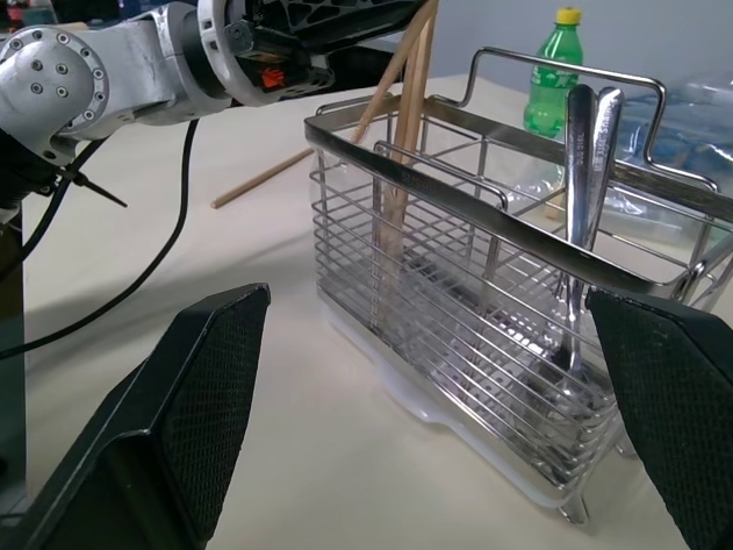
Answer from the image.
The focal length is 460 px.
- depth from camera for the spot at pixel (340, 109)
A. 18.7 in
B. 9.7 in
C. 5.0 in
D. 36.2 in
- B. 9.7 in
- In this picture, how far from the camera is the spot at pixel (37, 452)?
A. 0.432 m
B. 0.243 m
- B. 0.243 m
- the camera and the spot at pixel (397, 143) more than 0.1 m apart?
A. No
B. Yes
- B. Yes
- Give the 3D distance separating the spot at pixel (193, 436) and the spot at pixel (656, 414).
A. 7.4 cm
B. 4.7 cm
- A. 7.4 cm
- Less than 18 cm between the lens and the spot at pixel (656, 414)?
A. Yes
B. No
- A. Yes
